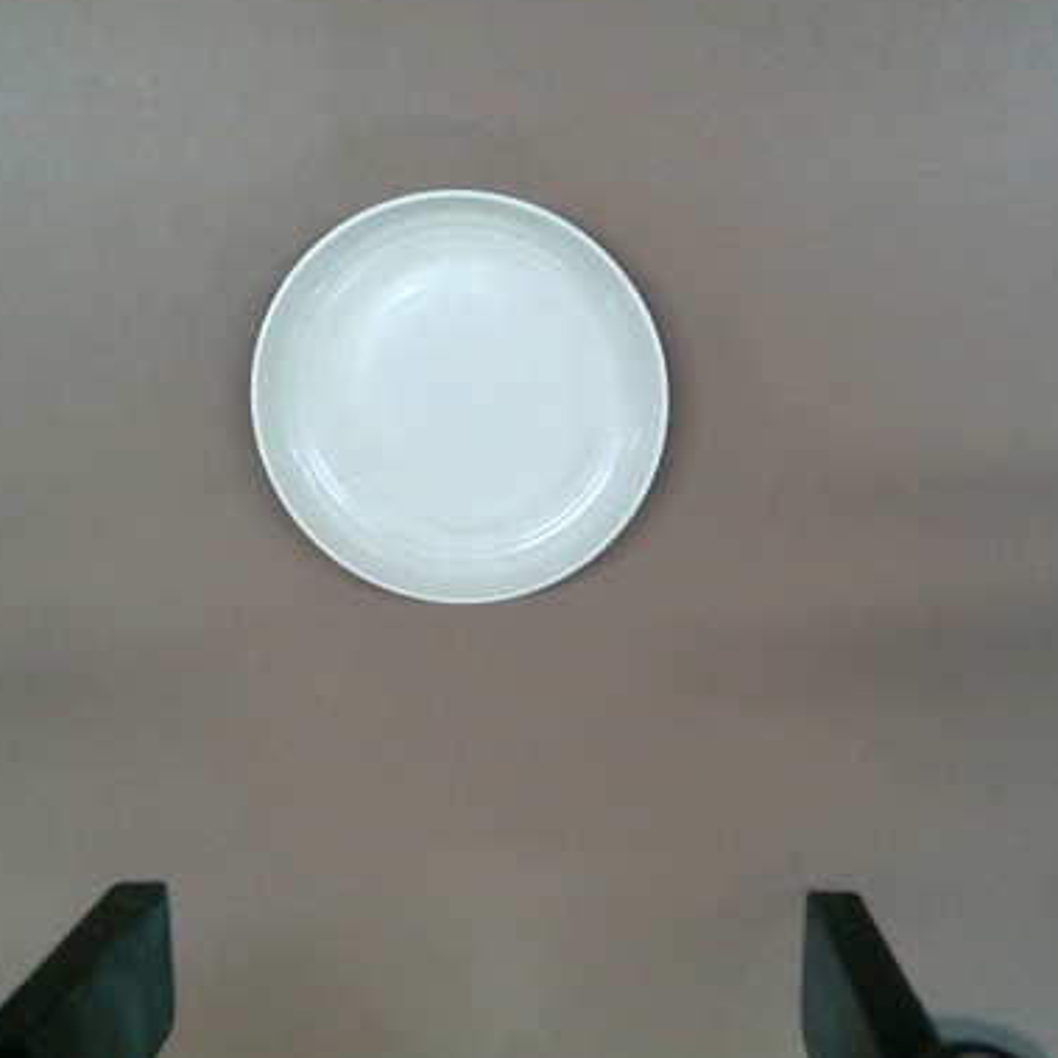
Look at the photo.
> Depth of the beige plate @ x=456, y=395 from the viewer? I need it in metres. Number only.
0.54
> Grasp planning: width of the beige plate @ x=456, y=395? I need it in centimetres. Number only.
20
